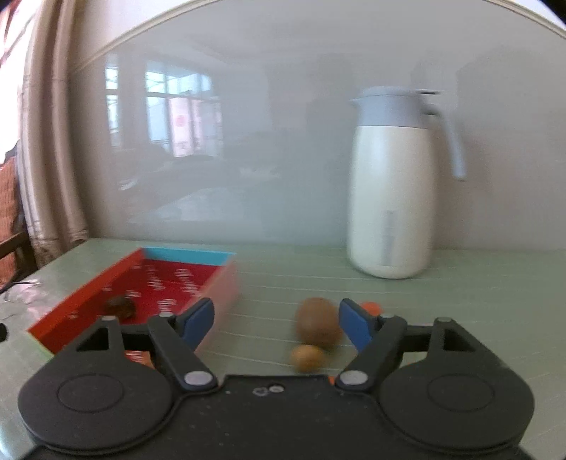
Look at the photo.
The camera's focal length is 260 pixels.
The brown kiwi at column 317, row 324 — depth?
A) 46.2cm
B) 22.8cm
B) 22.8cm
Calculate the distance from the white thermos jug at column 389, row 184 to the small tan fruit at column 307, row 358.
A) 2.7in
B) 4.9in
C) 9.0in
C) 9.0in
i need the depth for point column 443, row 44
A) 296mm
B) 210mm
A) 296mm
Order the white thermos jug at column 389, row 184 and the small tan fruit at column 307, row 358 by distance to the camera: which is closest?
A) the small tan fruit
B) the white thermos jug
A) the small tan fruit
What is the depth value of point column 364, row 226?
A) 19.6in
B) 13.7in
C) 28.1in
B) 13.7in
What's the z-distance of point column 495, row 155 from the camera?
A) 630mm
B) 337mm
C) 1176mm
B) 337mm
